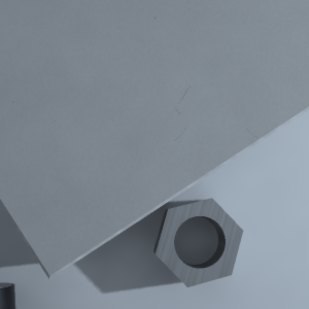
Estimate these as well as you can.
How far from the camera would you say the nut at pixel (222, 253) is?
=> Roughly 20.4 centimeters from the viewpoint.
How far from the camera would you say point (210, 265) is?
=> Roughly 20.4 centimeters from the viewpoint.
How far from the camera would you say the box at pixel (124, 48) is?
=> Roughly 15.5 centimeters from the viewpoint.
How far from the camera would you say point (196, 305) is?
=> Roughly 21.6 centimeters from the viewpoint.
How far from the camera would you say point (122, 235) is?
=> Roughly 21.9 centimeters from the viewpoint.
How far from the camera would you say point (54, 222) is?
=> Roughly 14.8 centimeters from the viewpoint.
